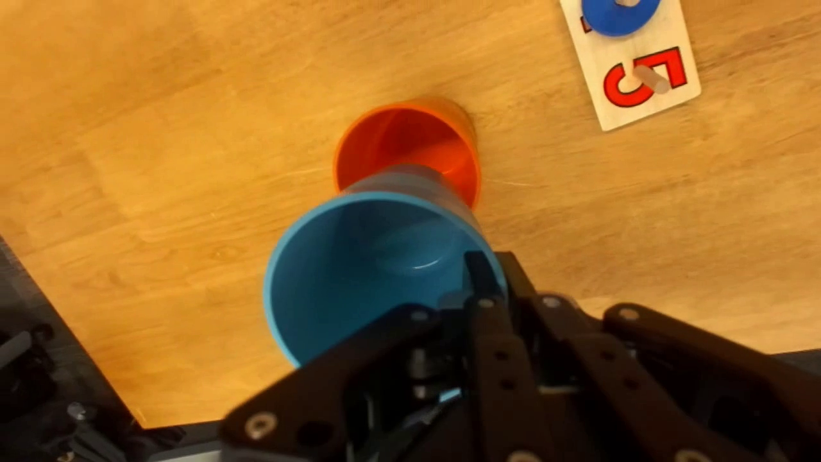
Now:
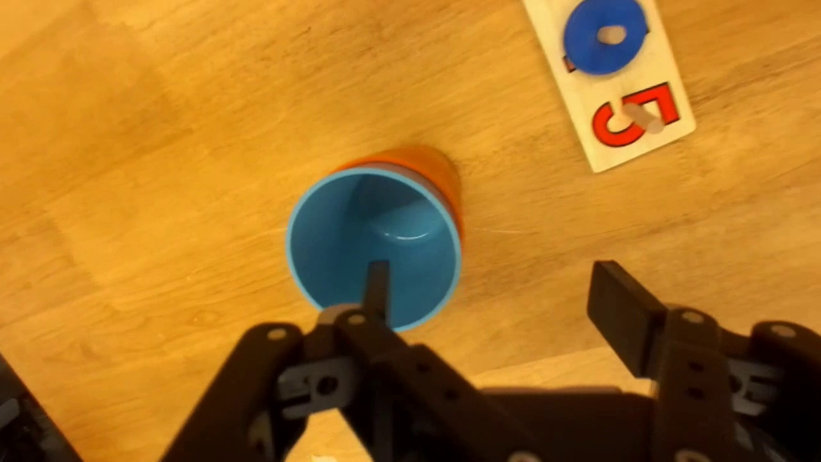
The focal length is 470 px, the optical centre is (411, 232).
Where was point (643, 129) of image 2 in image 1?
[651, 92]
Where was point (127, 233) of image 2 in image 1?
[155, 169]
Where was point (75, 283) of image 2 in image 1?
[104, 214]
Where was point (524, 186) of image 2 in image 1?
[535, 141]
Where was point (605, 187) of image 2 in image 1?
[612, 146]
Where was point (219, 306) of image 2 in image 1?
[240, 242]
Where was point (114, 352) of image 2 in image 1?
[139, 281]
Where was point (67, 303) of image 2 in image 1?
[95, 232]
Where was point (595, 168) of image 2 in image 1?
[604, 127]
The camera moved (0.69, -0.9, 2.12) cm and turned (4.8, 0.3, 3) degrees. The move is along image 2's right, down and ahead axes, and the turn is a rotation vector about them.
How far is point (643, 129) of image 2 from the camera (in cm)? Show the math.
Same point in image 1: (651, 92)
Lens distortion: small
Without the rotation = (651, 92) rotated by (-4.8, -0.3, -3) degrees = (636, 122)
Parallax in x = 636 - 643 = -7 px, too small to triangulate
Estimated depth ≈ 24.9 cm
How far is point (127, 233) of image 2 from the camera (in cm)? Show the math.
Same point in image 1: (155, 169)
Lens distortion: small
Without the rotation = (155, 169) rotated by (-4.8, -0.3, -3) degrees = (152, 222)
Parallax in x = 152 - 127 = 25 px
Pixels from centre = 152 - 411 = -259 px
Depth = (focal length × move right - pixels from centre × move ahead) / parallax = (470 × 0.69 - (-259) × 2.12) / 25 = (324.3 - (-549.08)) / 25 = 873.38 / 25 = 34.9 cm
